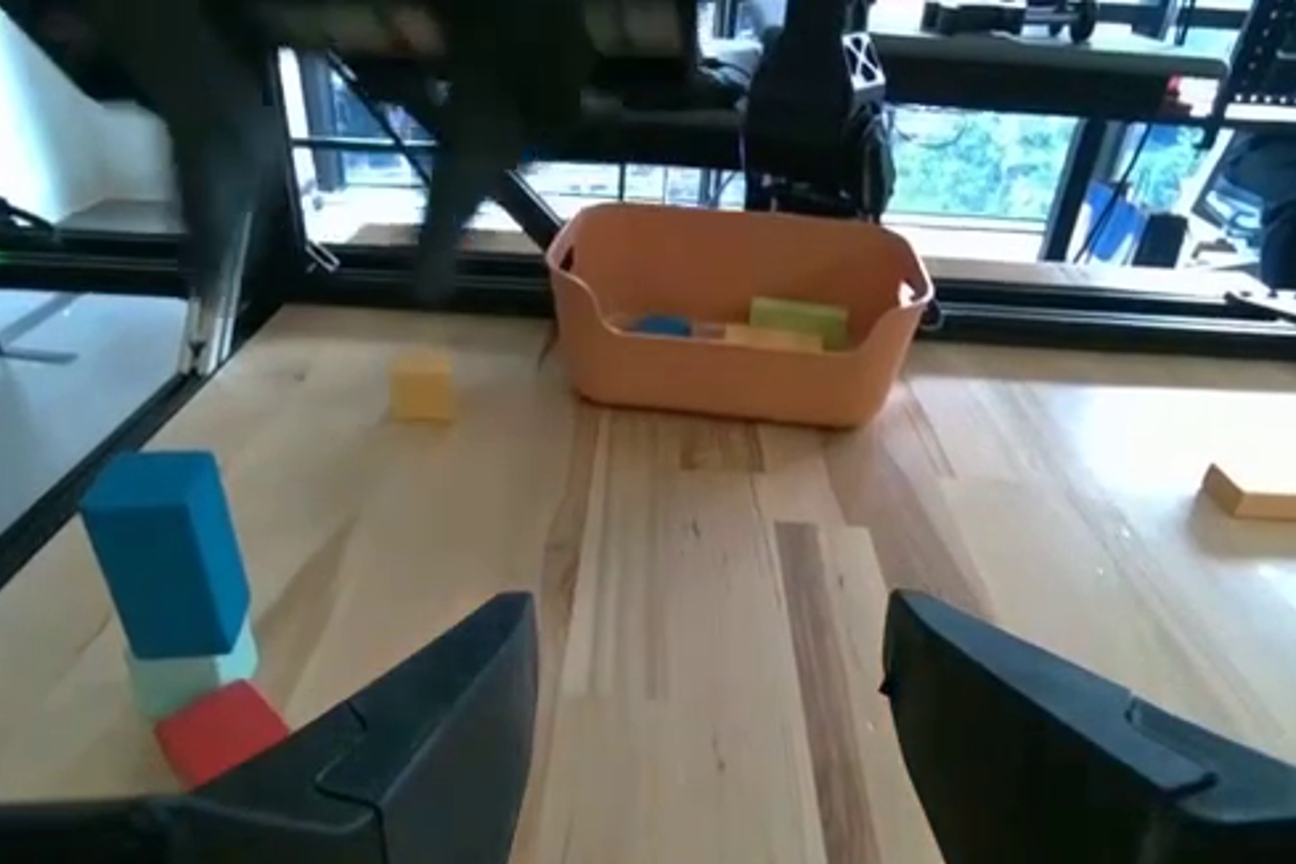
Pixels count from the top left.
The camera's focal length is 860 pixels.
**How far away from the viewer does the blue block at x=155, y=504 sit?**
roughly 24.3cm

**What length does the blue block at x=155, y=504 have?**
roughly 6.6cm

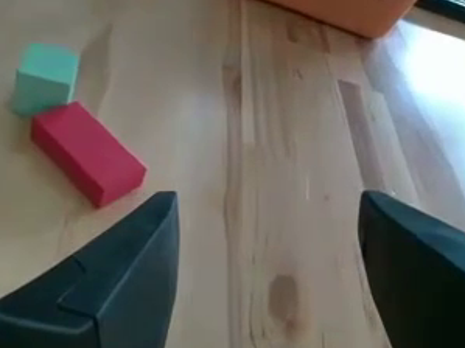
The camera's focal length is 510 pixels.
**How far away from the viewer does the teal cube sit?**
roughly 28.1cm

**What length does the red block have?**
roughly 6.3cm

